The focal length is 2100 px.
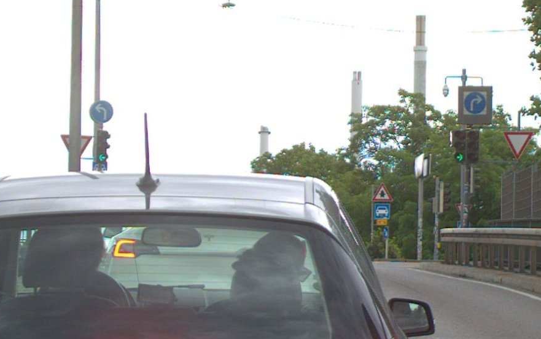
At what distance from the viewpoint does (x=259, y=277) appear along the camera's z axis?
19.5ft

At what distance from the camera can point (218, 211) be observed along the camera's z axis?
19.1 ft

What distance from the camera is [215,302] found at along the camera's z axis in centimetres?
576

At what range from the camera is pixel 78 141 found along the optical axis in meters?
54.1

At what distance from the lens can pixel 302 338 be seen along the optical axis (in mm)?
6145

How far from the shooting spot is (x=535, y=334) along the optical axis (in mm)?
22388
